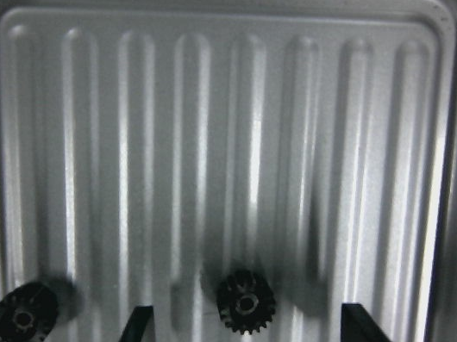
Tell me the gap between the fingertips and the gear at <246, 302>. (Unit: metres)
0.012 m

